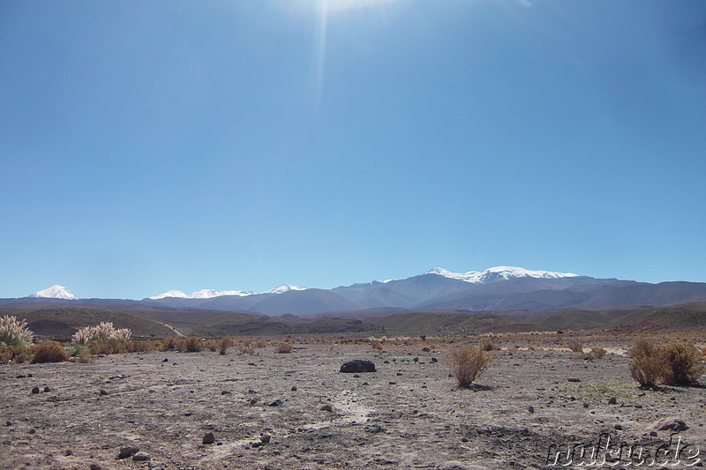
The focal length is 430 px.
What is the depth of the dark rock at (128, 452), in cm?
613.3
